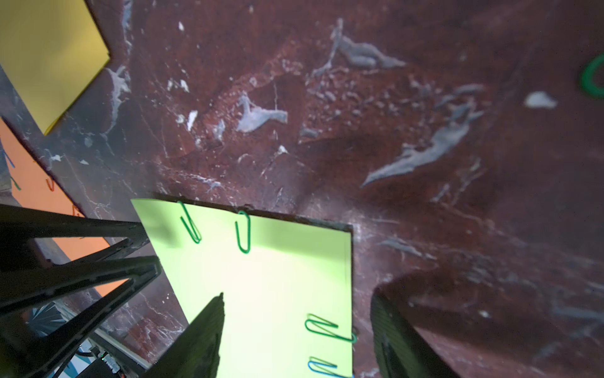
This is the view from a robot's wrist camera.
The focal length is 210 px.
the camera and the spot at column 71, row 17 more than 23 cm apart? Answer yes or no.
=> no
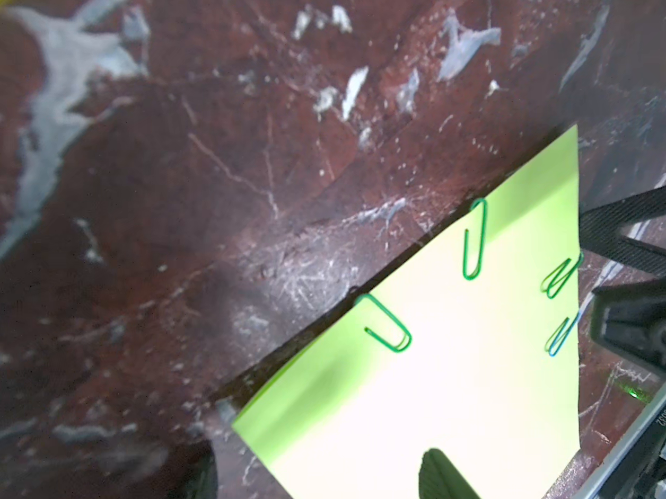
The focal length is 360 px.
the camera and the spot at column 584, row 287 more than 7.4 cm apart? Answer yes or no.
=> yes
